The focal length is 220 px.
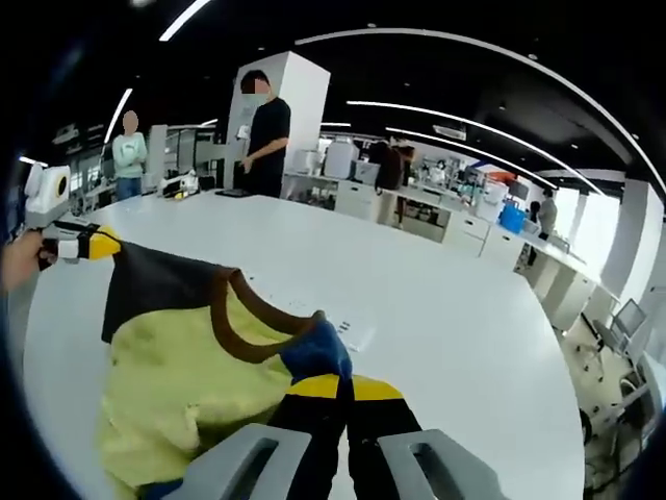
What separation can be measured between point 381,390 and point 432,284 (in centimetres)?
42.5

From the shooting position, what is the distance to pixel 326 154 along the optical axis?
2150mm

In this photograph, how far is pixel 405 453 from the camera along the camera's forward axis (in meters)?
0.045

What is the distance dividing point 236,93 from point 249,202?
9.655ft

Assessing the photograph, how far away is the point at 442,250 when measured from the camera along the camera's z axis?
2.240ft

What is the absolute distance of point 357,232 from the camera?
0.701 meters

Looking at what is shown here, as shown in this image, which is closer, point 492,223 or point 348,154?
point 492,223

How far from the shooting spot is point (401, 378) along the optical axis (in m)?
0.246

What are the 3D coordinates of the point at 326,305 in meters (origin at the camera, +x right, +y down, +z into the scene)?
(-0.023, 0.060, 0.360)

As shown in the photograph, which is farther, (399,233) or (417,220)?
(417,220)

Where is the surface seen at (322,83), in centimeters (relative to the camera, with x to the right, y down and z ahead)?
(-27.8, -281.6, 245.4)

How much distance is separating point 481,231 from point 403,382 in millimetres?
1905

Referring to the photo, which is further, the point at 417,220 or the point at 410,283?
the point at 417,220

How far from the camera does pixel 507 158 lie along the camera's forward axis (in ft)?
12.577

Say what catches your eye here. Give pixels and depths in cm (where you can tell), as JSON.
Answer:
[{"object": "blue shoulder", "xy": [317, 354]}, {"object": "template sheet", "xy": [354, 333], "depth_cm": 31.1}, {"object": "garment", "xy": [177, 385]}]

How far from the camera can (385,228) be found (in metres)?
0.792

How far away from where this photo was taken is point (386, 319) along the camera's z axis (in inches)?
13.72

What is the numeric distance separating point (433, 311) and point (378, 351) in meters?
0.157
